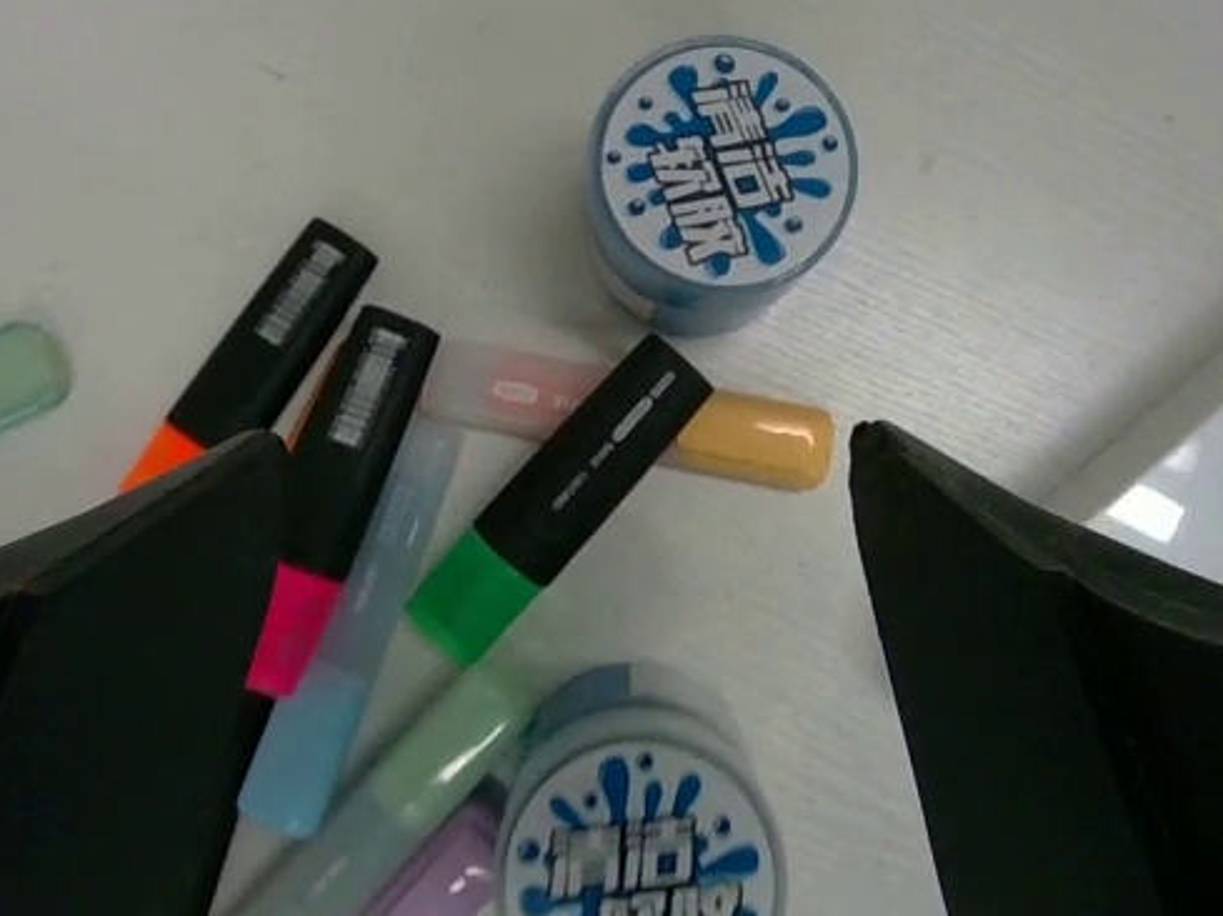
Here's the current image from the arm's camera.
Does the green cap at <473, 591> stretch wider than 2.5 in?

no

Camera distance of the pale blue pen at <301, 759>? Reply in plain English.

The depth is 10.3 in.

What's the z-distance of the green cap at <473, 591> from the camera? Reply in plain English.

Estimated at 10.5 in.

